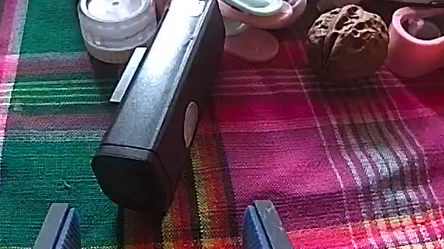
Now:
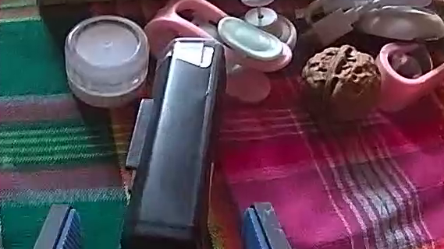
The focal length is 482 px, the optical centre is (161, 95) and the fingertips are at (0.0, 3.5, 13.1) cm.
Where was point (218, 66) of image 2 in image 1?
[210, 17]
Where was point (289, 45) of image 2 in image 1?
[294, 5]
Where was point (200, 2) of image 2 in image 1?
out of view
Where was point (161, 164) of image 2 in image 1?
[139, 98]
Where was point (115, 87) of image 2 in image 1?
[122, 42]
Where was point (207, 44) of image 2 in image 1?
out of view
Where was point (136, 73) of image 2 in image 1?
[141, 30]
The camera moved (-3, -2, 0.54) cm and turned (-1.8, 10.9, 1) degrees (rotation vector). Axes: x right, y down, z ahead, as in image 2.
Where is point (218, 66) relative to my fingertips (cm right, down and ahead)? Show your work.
In image 1: (210, 17)
Lens distortion: small
Without the rotation = (210, 17) rotated by (1.8, -10.9, -1) degrees = (117, 1)
Parallax in x = 117 - 218 = -101 px
Pixels from centre = 117 - 161 = -44 px
Depth = (focal length · move right - pixels from centre · move ahead) / parallax = (482 · (-3) - (-44) · 0.54) / (-101) = (-1446 - (-23.76)) / (-101) = -1422.24 / (-101) = 14.1 cm
Right of the camera = (x - centre x) · depth / focal length = (218 - 161) · 14.1 / 482 = 1.7 cm
Down from the camera = (y - centre y) · depth / focal length = (66 - 95) · 14.1 / 482 = -0.8 cm
Offset = (right, down, depth) - fingertips = (1.7, -0.8, 14.1) - (0.0, 3.5, 13.1) = (1.7, -4.3, 1.0) cm
Would the fingertips close on that exact spot? no
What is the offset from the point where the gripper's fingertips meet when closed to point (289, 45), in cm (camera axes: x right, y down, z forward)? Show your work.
In image 1: (294, 5)
Lens distortion: small
Without the rotation = (294, 5) rotated by (1.8, -10.9, -1) degrees = (198, -9)
Parallax in x = 198 - 289 = -91 px
Pixels from centre = 198 - 161 = 37 px
Depth = (focal length · move right - pixels from centre · move ahead) / parallax = (482 · (-3) - 37 · 0.54) / (-91) = (-1446 - 19.98) / (-91) = -1465.98 / (-91) = 16.1 cm
Right of the camera = (x - centre x) · depth / focal length = (289 - 161) · 16.1 / 482 = 4.3 cm
Down from the camera = (y - centre y) · depth / focal length = (45 - 95) · 16.1 / 482 = -1.7 cm
Offset = (right, down, depth) - fingertips = (4.3, -1.7, 16.1) - (0.0, 3.5, 13.1) = (4.3, -5.2, 3.0) cm
Would the fingertips close on that exact spot? no
